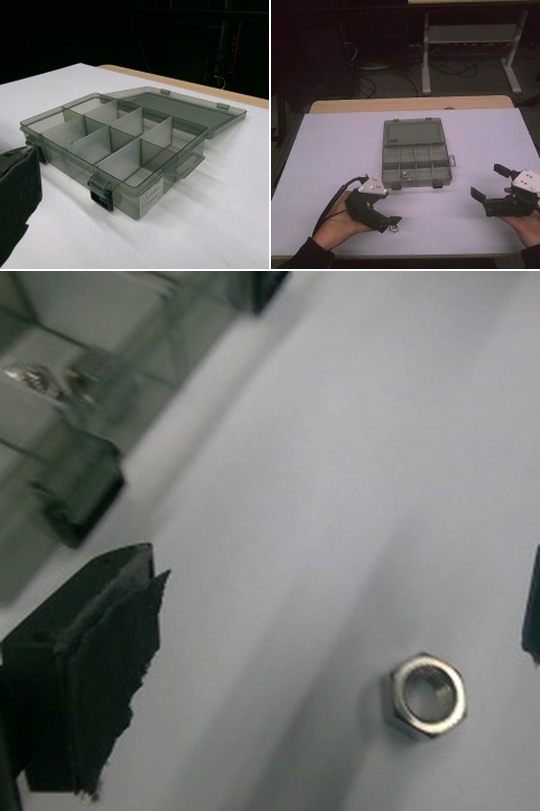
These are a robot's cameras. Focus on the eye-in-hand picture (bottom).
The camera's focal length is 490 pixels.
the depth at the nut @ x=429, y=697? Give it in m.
0.14 metres
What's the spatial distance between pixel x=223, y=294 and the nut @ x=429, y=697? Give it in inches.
6 inches
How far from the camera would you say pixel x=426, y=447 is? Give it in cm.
18 centimetres
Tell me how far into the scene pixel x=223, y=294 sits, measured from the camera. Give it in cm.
18 centimetres
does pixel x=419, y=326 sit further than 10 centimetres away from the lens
yes
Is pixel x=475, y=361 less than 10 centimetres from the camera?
no
